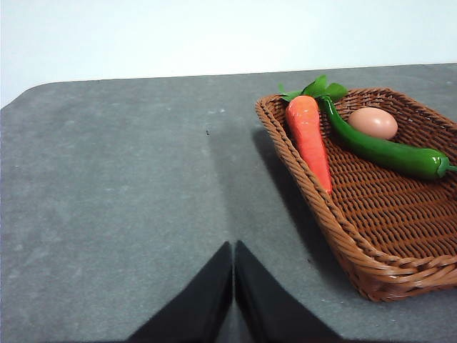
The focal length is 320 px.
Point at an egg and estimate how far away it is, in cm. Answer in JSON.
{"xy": [373, 122], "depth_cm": 39.8}
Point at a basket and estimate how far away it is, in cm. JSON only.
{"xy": [371, 214], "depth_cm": 30.4}
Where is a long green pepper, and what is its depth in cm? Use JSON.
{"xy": [385, 151], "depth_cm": 35.5}
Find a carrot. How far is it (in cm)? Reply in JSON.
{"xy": [309, 139], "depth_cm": 35.0}
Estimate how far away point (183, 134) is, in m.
0.477
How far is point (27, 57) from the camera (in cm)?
65.6
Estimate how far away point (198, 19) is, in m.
0.662
